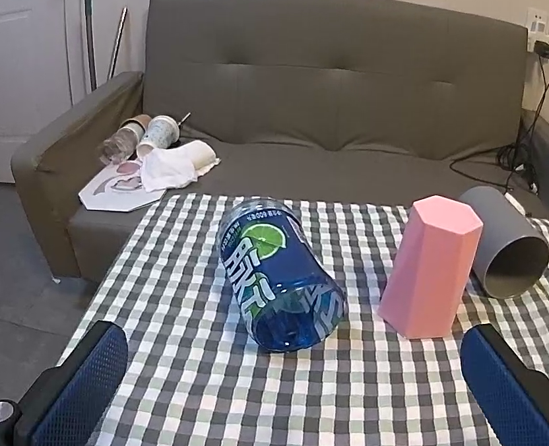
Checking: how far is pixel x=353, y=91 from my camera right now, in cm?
109.5 cm

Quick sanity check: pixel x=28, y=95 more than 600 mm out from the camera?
yes

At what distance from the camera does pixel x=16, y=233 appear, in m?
1.263 m

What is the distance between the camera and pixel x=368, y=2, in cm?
101.1 cm

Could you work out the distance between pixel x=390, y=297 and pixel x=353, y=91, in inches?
36.0 in

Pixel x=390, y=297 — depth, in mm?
301 mm

